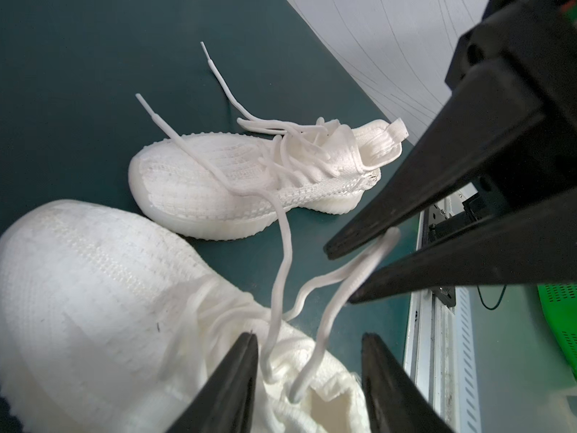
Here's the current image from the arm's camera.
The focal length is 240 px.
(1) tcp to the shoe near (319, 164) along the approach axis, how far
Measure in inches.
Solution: 5 in
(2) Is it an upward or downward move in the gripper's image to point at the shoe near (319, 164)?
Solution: up
